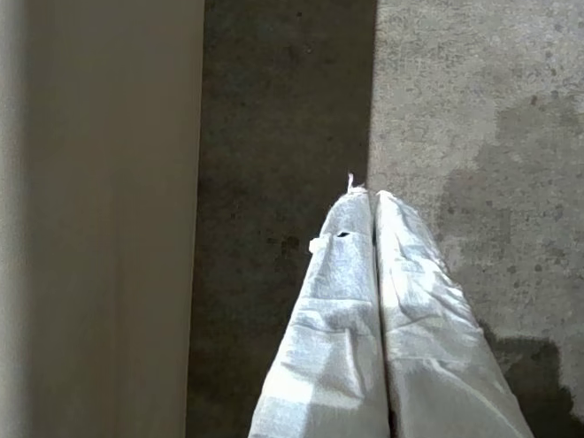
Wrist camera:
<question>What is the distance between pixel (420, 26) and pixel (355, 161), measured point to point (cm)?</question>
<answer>14.3</answer>
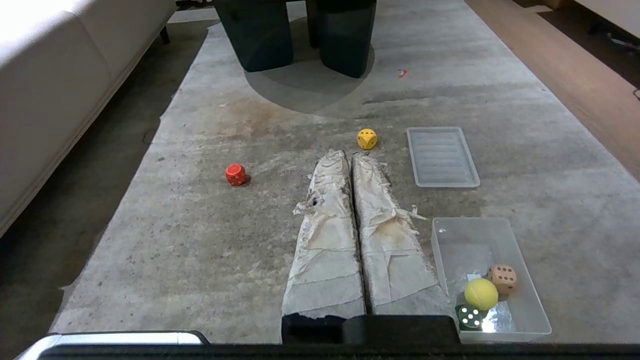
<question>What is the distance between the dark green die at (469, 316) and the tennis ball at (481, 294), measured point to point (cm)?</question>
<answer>5.8</answer>
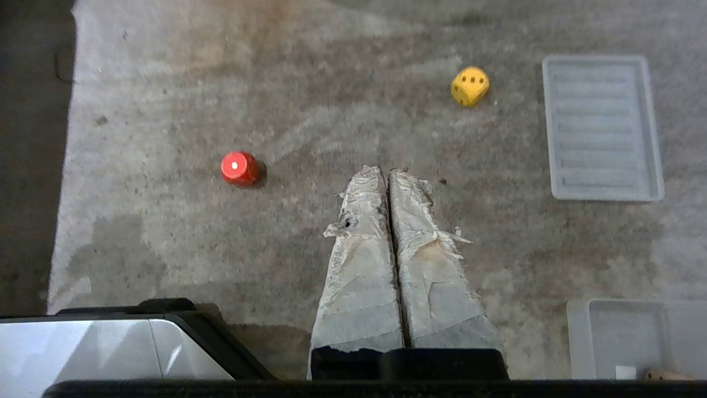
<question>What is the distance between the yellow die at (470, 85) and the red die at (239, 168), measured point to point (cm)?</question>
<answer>42.7</answer>
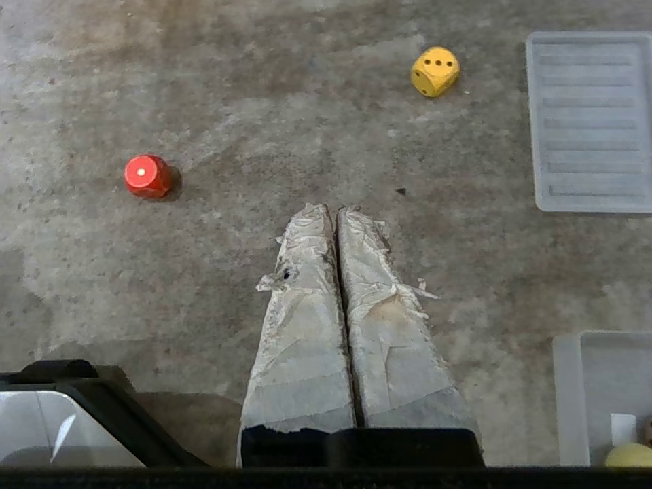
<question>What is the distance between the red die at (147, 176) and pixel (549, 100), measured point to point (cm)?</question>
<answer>59.4</answer>
